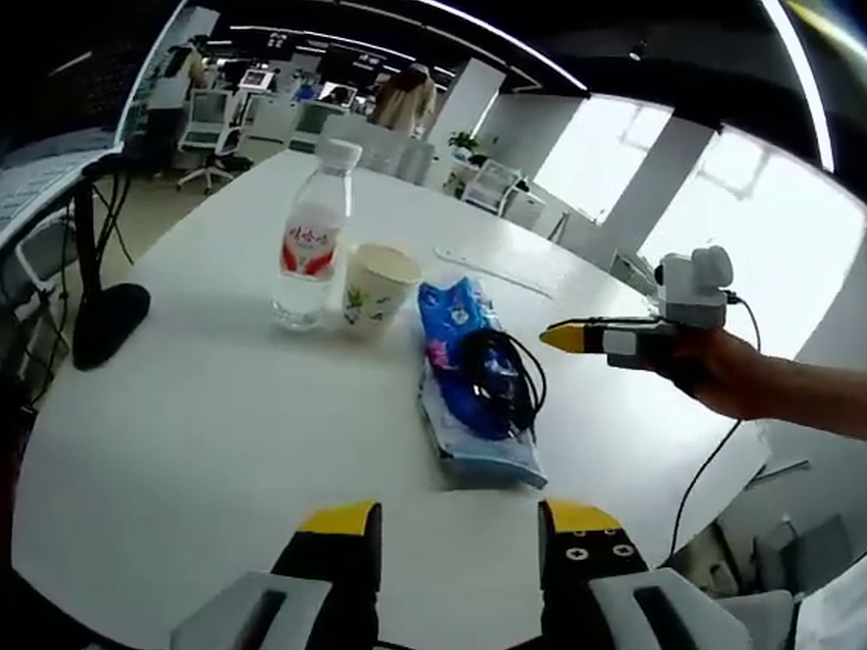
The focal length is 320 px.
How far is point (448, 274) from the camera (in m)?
0.525
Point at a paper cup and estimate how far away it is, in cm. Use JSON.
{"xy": [384, 274], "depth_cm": 28.9}
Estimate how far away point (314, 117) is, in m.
1.892
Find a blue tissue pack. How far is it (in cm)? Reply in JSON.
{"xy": [483, 461], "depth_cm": 23.7}
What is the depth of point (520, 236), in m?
1.061
